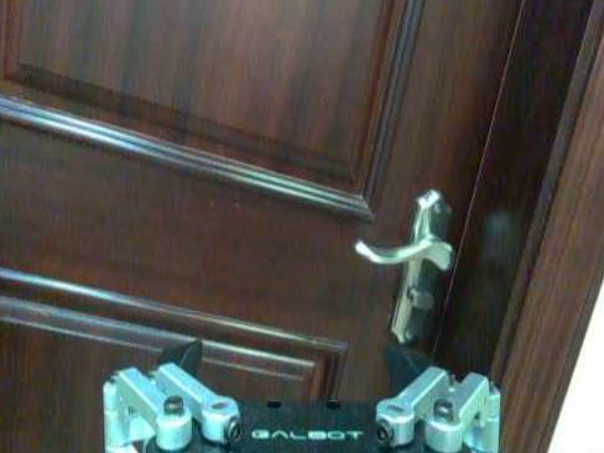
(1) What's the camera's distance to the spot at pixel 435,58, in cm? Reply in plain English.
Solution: The range from the camera to the spot at pixel 435,58 is 47.7 cm.
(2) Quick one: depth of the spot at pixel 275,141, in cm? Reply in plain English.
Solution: From the lens, the spot at pixel 275,141 is about 46.1 cm away.
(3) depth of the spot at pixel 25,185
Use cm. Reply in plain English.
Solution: The distance between the lens and the spot at pixel 25,185 is 41.7 cm.
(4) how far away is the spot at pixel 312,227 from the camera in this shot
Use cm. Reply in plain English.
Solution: Relative to the camera, the spot at pixel 312,227 sits at a depth of 48.7 cm.
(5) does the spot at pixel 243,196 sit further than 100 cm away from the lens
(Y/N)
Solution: N.
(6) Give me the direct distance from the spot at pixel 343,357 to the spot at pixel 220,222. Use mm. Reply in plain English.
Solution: A straight line from the spot at pixel 343,357 to the spot at pixel 220,222 would be 207 mm long.
